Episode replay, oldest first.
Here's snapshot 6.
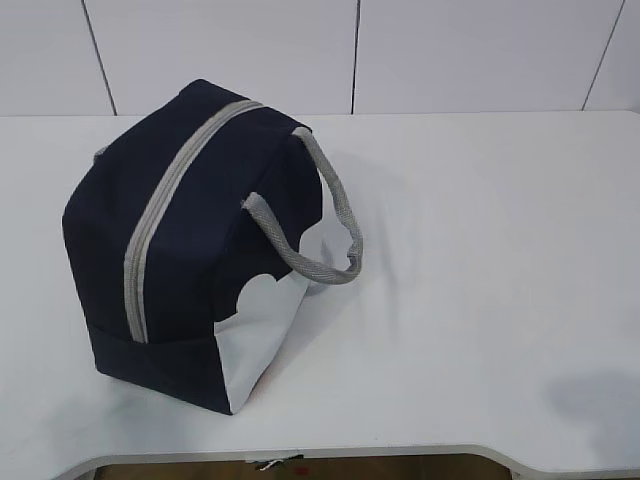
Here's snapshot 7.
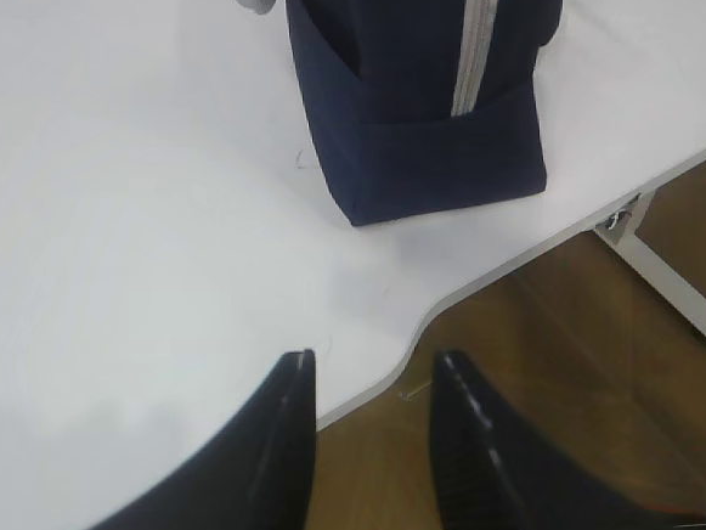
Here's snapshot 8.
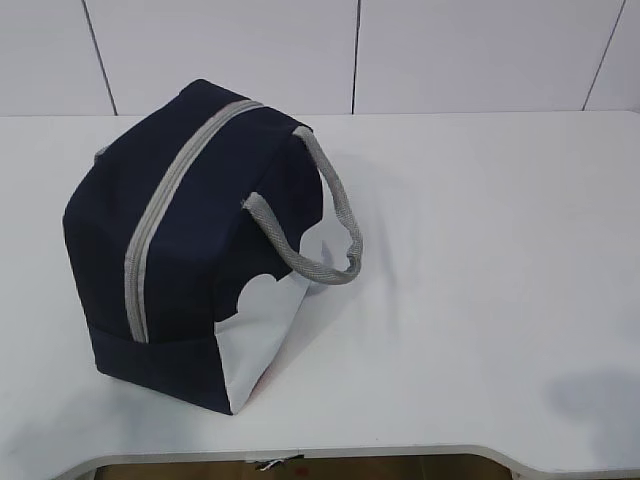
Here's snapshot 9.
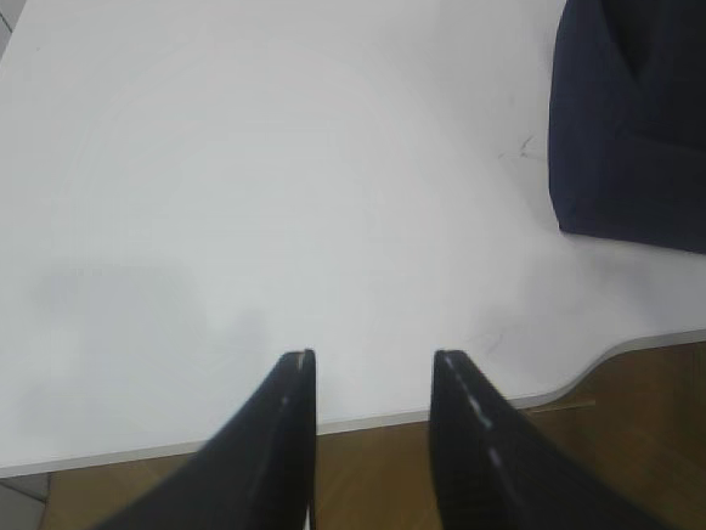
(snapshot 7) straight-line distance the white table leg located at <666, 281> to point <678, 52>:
79.0 cm
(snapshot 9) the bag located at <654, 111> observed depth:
27.7 cm
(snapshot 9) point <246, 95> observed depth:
49.4 cm
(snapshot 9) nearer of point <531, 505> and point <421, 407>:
point <531, 505>
